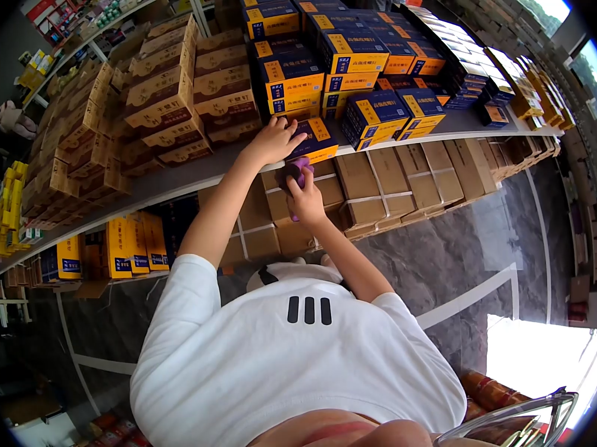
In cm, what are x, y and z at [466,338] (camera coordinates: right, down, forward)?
(161.9, 110.1, 154.1)

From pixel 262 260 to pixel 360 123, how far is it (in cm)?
107.1

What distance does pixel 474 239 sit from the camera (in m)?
1.670

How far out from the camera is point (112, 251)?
2.775 feet

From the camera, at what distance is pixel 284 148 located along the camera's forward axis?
435 mm

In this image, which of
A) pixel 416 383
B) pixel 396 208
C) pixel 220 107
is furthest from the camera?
pixel 396 208

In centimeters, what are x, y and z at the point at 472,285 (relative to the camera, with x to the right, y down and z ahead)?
(160.1, 56.9, 160.2)

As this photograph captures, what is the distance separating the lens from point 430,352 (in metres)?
0.236

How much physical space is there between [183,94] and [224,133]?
16.5cm

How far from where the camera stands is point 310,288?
14.08 inches

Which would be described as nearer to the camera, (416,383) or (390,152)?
(416,383)

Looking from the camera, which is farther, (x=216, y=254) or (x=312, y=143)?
(x=312, y=143)

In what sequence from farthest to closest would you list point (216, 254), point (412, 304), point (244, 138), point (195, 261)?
point (412, 304) > point (244, 138) > point (216, 254) > point (195, 261)

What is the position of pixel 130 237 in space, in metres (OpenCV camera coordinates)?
(-0.935, 0.077, 1.028)

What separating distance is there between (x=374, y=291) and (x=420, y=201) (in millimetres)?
573

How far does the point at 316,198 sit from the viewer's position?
0.485 metres

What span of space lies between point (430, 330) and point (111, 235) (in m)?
2.308

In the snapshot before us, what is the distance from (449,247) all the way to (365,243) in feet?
2.598

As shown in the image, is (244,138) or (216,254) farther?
(244,138)

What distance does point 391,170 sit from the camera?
839 millimetres

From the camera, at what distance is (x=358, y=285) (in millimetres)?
440

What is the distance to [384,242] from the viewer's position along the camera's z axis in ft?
5.165

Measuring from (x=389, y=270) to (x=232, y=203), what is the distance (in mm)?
1497
